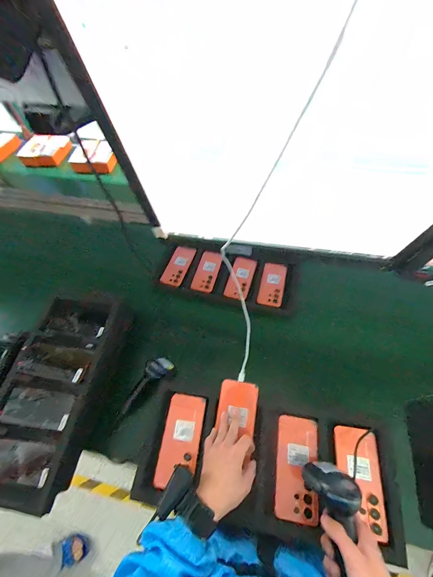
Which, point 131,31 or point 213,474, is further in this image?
point 213,474

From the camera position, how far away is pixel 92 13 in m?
0.186

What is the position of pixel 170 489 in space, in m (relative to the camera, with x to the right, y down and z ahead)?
(-0.075, 0.325, 0.406)

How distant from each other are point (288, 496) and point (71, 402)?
1.771 ft

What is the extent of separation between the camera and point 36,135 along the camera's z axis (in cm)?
127.1

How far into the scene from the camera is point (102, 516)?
3.956 feet

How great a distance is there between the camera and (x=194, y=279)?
907mm

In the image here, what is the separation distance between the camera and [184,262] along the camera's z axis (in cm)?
98.0

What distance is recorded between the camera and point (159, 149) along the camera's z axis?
1.009ft

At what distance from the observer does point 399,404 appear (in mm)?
678

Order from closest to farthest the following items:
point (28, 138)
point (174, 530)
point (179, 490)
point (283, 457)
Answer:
point (174, 530), point (179, 490), point (283, 457), point (28, 138)

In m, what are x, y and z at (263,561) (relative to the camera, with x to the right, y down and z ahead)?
(0.077, 0.448, 0.411)

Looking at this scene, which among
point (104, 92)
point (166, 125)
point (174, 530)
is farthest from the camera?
point (174, 530)

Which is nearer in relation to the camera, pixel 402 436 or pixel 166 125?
pixel 166 125

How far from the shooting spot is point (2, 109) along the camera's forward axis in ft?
4.856

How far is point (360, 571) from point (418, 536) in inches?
14.15

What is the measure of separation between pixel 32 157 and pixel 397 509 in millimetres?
1860

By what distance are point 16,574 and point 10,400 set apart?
829mm

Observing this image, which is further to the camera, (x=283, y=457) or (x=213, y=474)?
(x=283, y=457)

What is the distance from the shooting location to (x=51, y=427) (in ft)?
2.022

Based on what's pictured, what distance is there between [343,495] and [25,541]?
4.703ft

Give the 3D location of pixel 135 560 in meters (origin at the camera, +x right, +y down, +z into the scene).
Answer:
(-0.109, 0.369, 0.340)

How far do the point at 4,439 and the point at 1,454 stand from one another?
1.14 inches
